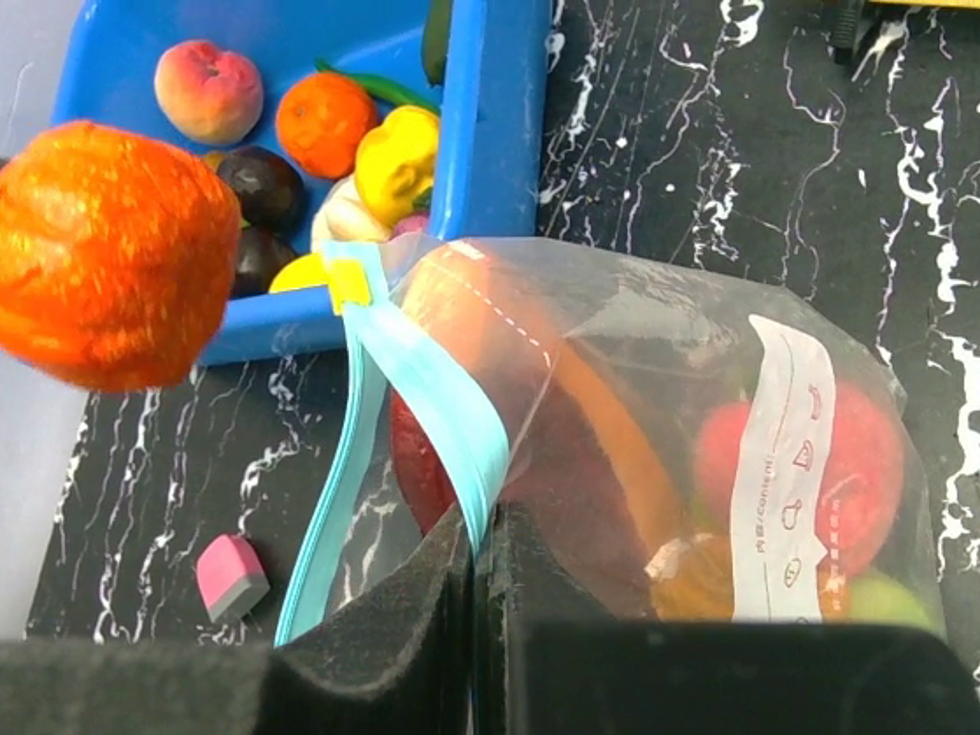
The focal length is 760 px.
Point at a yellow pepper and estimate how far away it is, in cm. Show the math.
Pixel: (400, 144)
Opposite edges: (386, 225), (404, 105)
Apparent span = √((404 − 386)² + (225 − 105)²) = 121 px
Physical span ≈ 7.7 cm
Distance = focal length × physical span ÷ apparent span = 760 × 7.7 ÷ 121 = 48.4 cm
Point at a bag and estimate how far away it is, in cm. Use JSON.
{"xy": [628, 393], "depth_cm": 17.8}
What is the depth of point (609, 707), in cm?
3.2
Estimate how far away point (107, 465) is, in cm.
65.4
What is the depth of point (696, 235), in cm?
41.7
